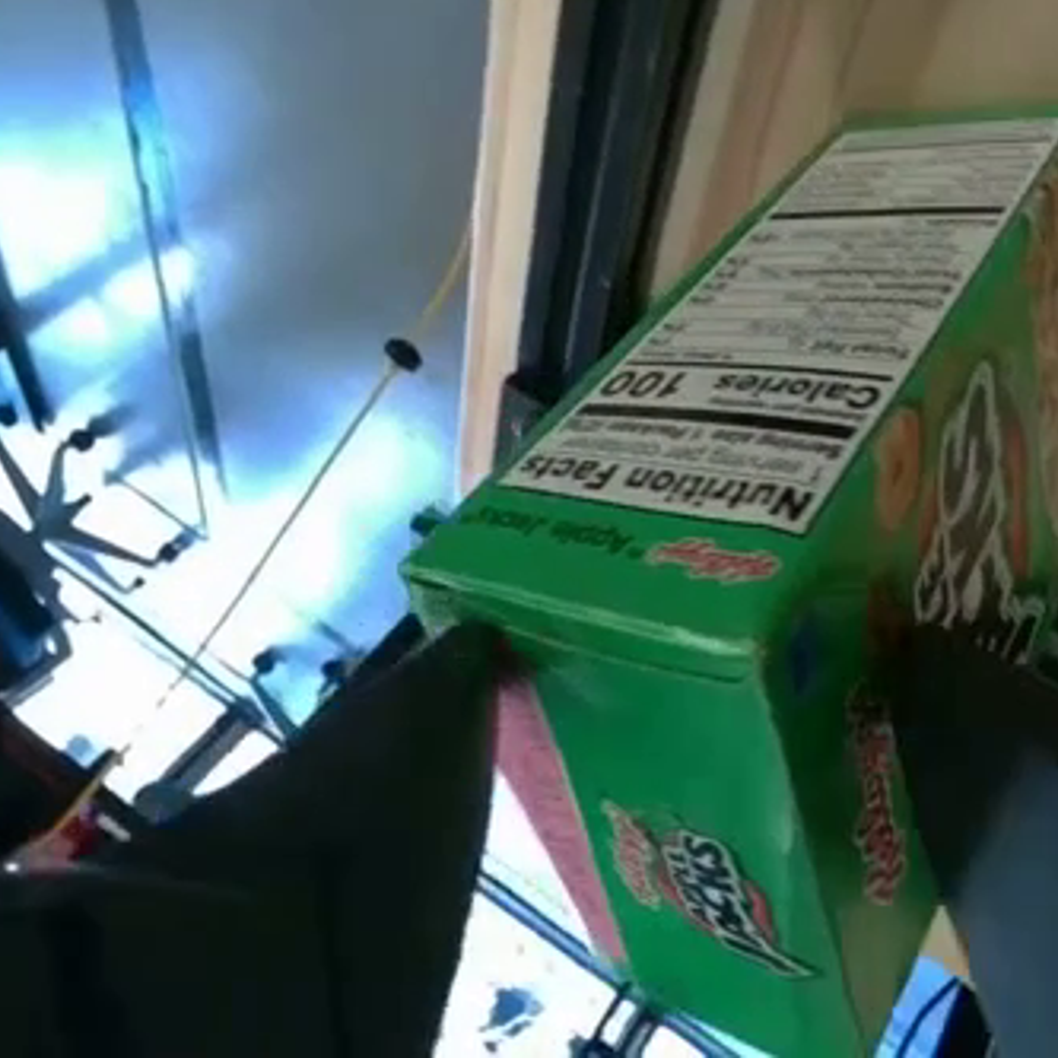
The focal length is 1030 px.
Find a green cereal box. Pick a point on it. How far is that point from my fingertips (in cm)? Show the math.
Where the fingertips would meet: pixel (716, 675), depth: about 11.0 cm
Green cereal box: pixel (868, 487), depth: about 9.4 cm
Ahead = object depth - fingertip depth = 9.4 - 11.0 = -1.6 cm
Right of the fingertips: about 1.3 cm
Down from the fingertips: about -2.0 cm
Distance = sqrt(ahead^2 + right^2 + down^2) = sqrt((-1.6)^2 + 1.3^2 + (-2.0)^2) = 2.9 cm
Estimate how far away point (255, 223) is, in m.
1.844
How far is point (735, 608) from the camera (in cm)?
8.3
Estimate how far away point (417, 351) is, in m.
1.822
